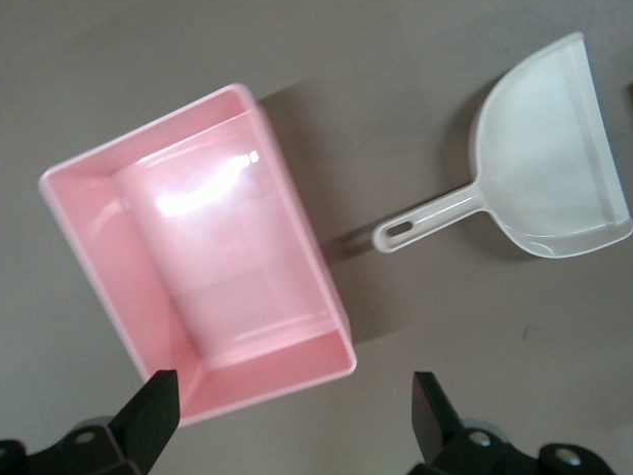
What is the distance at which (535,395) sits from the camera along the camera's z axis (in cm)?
51.3

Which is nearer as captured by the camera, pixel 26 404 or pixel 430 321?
pixel 430 321

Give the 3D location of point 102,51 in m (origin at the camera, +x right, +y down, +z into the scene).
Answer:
(-0.263, -0.228, 0.490)

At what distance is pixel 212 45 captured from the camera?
477 millimetres

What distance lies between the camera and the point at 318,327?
20.50 inches

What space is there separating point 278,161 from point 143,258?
224mm

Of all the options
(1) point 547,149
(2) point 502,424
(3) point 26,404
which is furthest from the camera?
(3) point 26,404

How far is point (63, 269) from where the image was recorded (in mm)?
539

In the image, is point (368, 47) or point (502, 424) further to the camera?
point (502, 424)

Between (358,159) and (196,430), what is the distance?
1.445ft

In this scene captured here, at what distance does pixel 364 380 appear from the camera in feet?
1.74

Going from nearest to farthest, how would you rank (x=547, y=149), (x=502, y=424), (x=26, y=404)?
(x=547, y=149)
(x=502, y=424)
(x=26, y=404)

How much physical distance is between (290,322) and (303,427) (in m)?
0.15

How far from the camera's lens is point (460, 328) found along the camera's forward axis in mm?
508

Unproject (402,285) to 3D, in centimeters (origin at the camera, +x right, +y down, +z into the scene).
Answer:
(11.0, 6.2, 50.5)

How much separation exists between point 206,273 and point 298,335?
0.15 meters

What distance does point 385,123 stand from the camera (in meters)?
0.48

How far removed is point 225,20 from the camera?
1.546 feet

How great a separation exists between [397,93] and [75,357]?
561 millimetres

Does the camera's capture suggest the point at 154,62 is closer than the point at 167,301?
Yes

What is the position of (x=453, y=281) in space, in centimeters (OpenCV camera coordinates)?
(17.4, 5.6, 50.0)

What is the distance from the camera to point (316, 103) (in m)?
0.48

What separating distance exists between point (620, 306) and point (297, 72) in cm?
49.0
